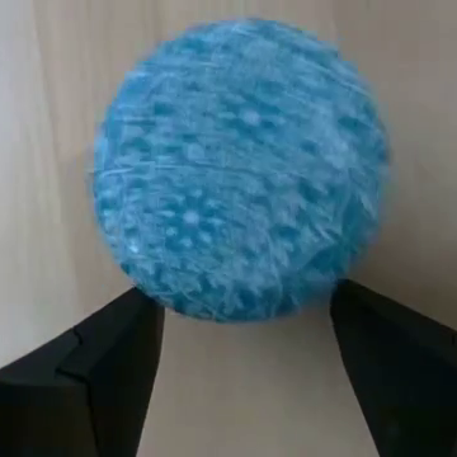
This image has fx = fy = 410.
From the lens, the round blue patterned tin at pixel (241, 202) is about 0.072 meters away.
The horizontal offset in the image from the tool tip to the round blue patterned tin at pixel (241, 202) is 0.006 meters left.
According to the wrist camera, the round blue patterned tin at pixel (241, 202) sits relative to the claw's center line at 0.035 meters up.
